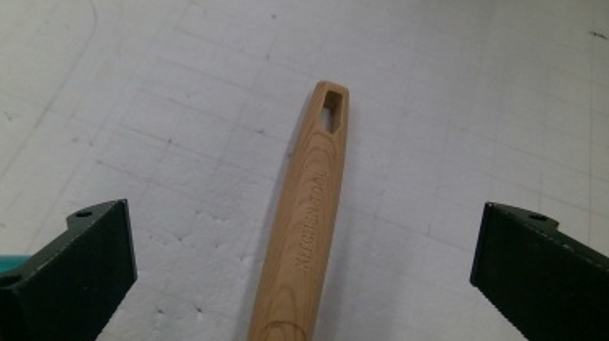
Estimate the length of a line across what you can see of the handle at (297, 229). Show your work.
Actual size ≈ 2.2 cm
Opposite edges: (274, 225), (331, 237)
Size in pixels = √((331 - 274)² + (237 - 225)²) = 58 px
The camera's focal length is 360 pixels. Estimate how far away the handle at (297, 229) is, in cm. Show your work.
Depth = focal length · actual size / size in pixels = 360 · 2.2 / 58 = 13.7 cm
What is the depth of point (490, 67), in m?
0.19
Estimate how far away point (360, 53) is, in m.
0.18
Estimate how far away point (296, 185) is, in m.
0.14
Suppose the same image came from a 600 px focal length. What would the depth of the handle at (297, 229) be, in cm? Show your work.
Depth = focal length · actual size / size in pixels = 600 · 2.2 / 58 = 22.8 cm
